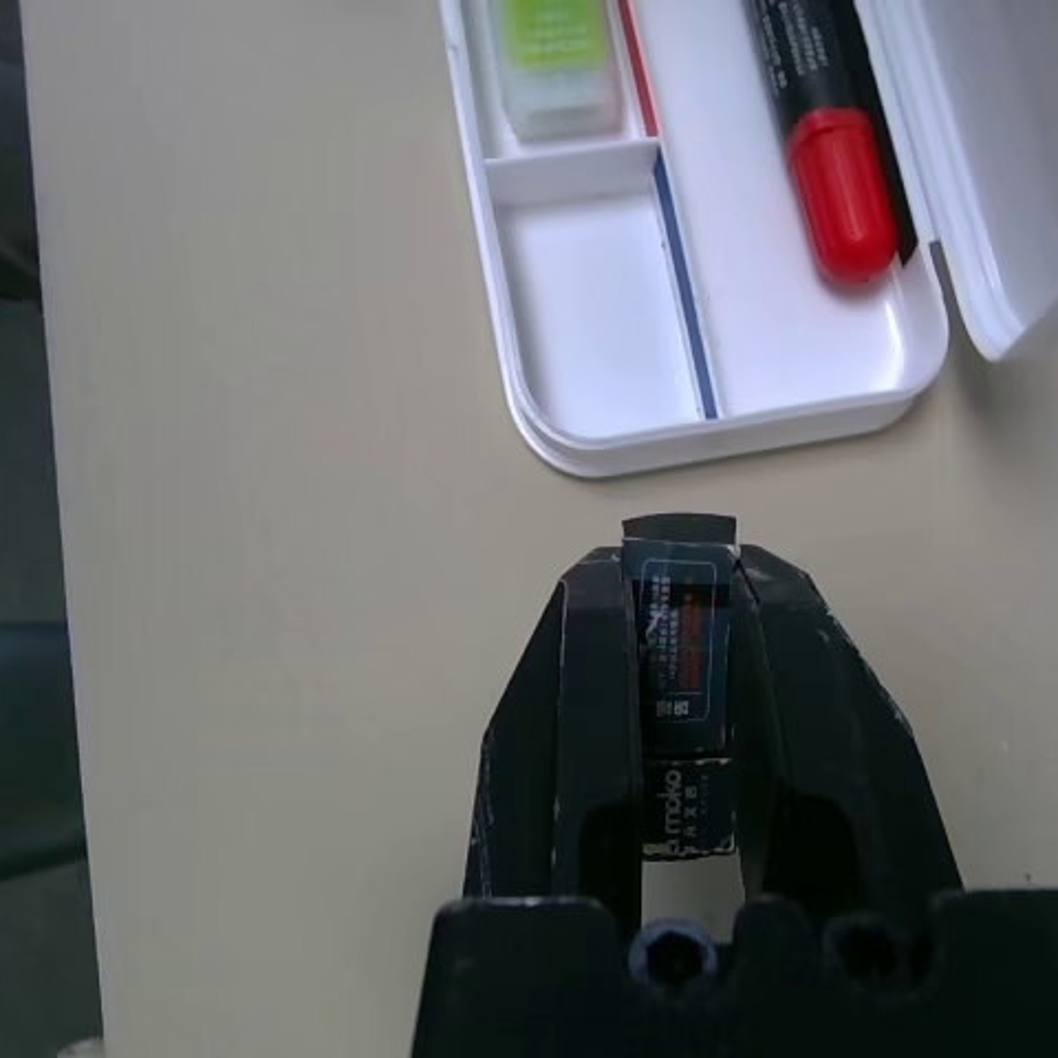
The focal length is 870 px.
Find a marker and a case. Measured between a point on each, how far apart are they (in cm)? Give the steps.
Marker: at (834, 164), depth ~ 17.2 cm
Case: at (673, 331), depth ~ 17.4 cm
Gap across the image ~ 4.6 cm
Depth gap = 17.4 - 17.2 = 0.2 cm
Total distance = sqrt(gap across the image**2 + depth gap**2) = sqrt(4.6**2 + 0.2**2) = 4.6 cm
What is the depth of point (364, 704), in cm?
16.0
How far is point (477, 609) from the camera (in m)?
0.165
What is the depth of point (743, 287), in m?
0.176
